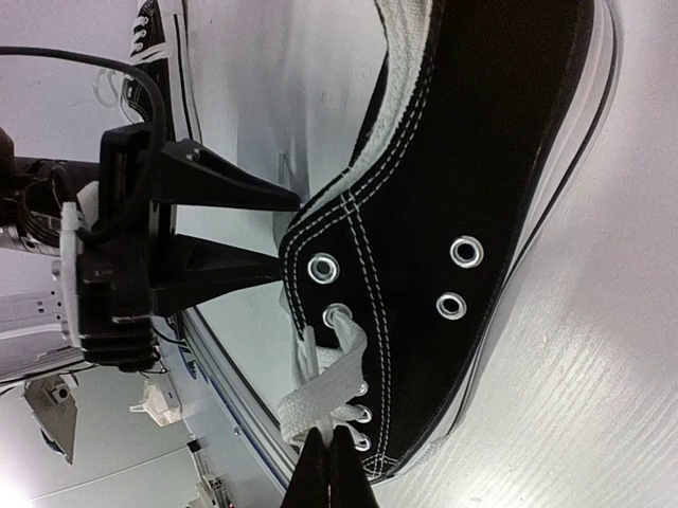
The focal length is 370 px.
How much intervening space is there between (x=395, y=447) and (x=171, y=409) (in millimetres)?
810

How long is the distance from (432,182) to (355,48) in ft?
0.313

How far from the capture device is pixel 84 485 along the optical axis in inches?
48.75

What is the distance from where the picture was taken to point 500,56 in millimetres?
65

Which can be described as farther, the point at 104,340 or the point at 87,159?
the point at 87,159

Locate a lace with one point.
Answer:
(329, 382)

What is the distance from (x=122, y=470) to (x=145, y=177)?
6.212 feet

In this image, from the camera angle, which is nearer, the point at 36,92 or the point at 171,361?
the point at 36,92

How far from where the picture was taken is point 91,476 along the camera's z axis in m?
1.270

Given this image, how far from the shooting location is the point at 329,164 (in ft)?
0.581

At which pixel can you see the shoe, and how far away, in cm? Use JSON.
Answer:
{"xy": [477, 159], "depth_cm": 7.8}

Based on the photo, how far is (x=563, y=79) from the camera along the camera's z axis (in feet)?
0.201

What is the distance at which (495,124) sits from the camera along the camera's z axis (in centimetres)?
7.3

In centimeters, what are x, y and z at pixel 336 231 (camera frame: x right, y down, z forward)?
(0.1, -0.7, 10.3)

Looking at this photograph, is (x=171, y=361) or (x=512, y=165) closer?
(x=512, y=165)

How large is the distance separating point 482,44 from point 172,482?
2.054 metres

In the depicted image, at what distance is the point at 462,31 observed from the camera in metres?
0.064

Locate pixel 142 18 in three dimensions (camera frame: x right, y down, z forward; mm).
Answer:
(-192, -241, 284)

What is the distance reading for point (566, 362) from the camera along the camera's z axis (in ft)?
0.335
